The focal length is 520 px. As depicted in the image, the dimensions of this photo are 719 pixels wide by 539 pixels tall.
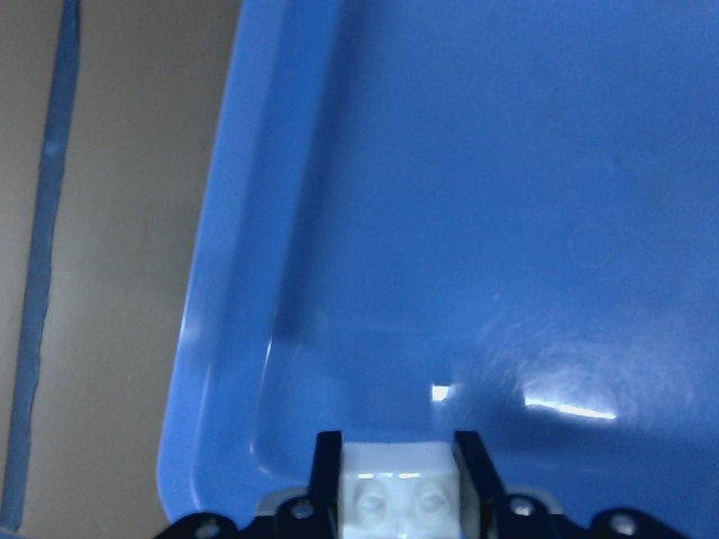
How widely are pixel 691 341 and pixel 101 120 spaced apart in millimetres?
233

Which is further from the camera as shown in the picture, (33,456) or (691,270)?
(33,456)

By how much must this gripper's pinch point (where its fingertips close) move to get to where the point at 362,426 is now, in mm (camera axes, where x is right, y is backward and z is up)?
(-13, -40, -2)

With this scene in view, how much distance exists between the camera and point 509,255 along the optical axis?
0.190 metres

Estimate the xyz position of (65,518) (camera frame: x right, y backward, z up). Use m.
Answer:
(-0.127, -0.219, -0.106)

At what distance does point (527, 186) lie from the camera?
7.35 inches

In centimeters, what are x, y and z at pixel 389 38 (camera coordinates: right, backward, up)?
(0.9, -18.3, 8.1)

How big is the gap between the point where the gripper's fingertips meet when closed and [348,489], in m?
0.028

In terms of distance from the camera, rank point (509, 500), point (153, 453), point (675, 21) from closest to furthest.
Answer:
1. point (509, 500)
2. point (675, 21)
3. point (153, 453)

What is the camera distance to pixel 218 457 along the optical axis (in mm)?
200

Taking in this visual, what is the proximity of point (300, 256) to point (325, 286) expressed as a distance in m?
0.015

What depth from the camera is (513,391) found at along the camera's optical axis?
19.5 cm

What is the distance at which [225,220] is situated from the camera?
18.2 centimetres

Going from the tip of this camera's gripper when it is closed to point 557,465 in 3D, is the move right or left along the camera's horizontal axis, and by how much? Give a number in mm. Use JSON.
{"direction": "right", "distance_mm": 62}

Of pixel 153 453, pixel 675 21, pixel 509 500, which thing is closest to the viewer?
pixel 509 500

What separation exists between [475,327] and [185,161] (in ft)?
0.405

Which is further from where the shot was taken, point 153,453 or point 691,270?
point 153,453

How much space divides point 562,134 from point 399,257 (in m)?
0.072

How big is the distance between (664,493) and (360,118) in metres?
0.182

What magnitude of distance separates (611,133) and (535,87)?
3.1cm

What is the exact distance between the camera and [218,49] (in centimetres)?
18.5

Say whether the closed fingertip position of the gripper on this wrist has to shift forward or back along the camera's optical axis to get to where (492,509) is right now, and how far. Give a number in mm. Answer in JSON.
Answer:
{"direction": "back", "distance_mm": 46}

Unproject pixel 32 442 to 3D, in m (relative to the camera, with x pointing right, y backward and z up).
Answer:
(-0.139, -0.216, -0.073)

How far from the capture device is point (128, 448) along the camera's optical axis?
212 mm

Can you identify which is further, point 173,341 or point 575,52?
point 173,341

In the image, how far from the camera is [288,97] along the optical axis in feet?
0.600

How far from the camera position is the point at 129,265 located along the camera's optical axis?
20.1 centimetres
